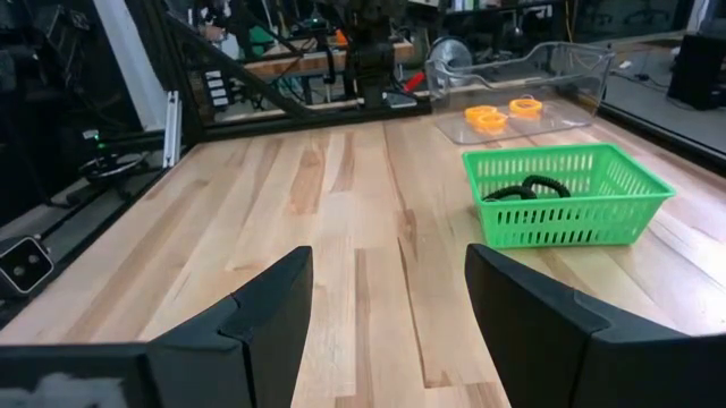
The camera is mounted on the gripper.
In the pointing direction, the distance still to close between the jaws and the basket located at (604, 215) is 18.3 centimetres.
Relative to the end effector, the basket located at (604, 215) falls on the right.
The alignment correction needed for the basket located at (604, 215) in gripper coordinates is 18.9 centimetres to the right and 6.1 centimetres down.
